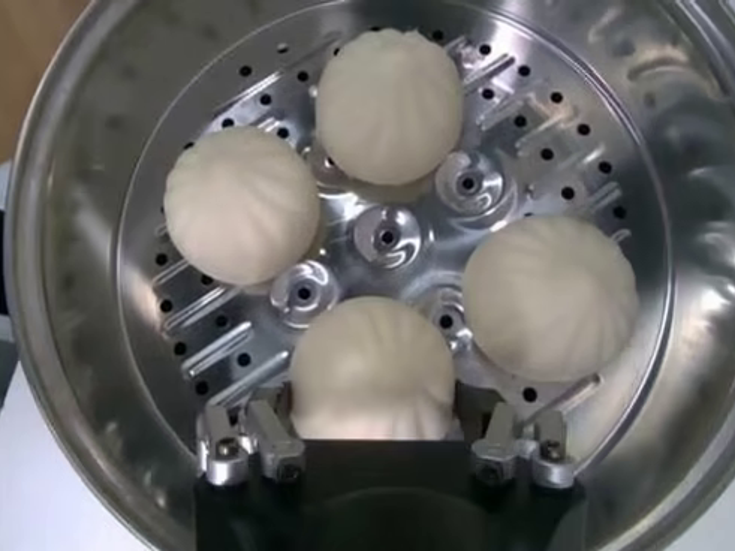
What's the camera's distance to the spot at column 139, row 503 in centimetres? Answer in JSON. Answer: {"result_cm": 16.3}
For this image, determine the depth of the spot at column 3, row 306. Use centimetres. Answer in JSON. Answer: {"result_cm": 80.3}
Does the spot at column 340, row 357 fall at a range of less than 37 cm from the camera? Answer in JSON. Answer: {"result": true}
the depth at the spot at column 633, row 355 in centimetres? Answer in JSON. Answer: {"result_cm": 22.8}
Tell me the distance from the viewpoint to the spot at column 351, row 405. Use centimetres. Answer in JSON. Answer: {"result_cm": 22.3}
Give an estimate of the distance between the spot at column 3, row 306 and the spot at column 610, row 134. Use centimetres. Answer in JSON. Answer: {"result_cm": 93.1}
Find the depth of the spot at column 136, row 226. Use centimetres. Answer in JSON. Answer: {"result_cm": 25.6}
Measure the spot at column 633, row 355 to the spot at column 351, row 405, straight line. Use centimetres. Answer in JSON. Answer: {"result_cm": 13.2}
